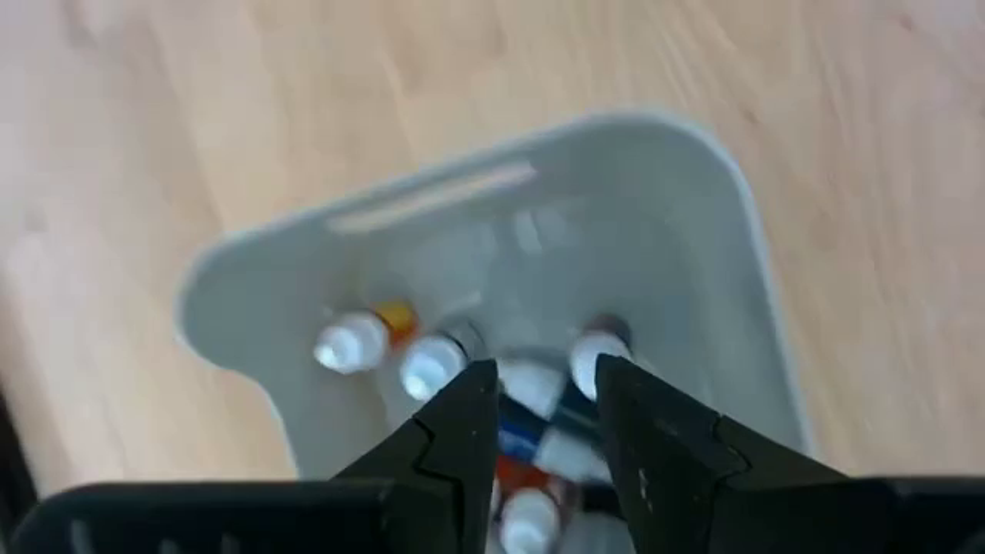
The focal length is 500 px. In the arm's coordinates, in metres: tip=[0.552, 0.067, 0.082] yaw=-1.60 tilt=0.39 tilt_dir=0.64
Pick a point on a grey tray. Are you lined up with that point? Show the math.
Grey tray: at (724, 245)
Where the gripper would land: (573, 330)
Gap right in the image ≈ 0.048 m
Gap up in the image ≈ 0.029 m
Image right, in the arm's axes = (cos(yaw), sin(yaw)) = (cos(-1.60), sin(-1.60)) = (-0.029, -1.000)
Image up, in the arm's axes = (-sin(yaw), cos(yaw)) = (1.000, -0.029)
Move = gap right × image right + gap up × image up = 0.048 × (-0.029, -1.000) + 0.029 × (1.000, -0.029) = (0.028, -0.049) m
Target = tip + move = (0.552, 0.067) + (0.028, -0.049) = (0.580, 0.018) m
Distance to move = √(0.028² + (-0.049)²) = 0.056 m
Lined up (within 0.02 m)? 0.056 ≥ 0.02, so no
